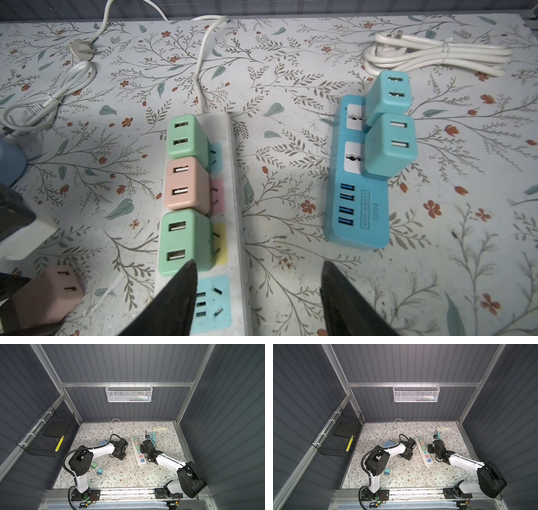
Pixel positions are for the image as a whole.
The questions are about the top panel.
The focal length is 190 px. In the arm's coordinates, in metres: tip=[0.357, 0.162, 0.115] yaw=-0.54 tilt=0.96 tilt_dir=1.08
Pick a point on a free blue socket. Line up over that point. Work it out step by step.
Free blue socket: pixel (212, 302)
Spot straight below the gripper: (265, 272)
Error right in the image ≈ -0.043 m
Error up in the image ≈ -0.020 m
Image right, in the arm's axes = (cos(yaw), sin(yaw)) = (cos(-0.54), sin(-0.54)) = (0.858, -0.514)
Image up, in the arm's axes = (-sin(yaw), cos(yaw)) = (0.514, 0.858)
Move = error right × image right + error up × image up = -0.043 × (0.858, -0.514) + (-0.020) × (0.514, 0.858) = (-0.047, 0.005) m
Goal = tip + move = (0.357, 0.162) + (-0.047, 0.005) = (0.310, 0.167) m
Distance to move = √((-0.047)² + 0.005²) = 0.047 m
Already lined up (within 0.02 m)? 0.047 ≥ 0.02, so no
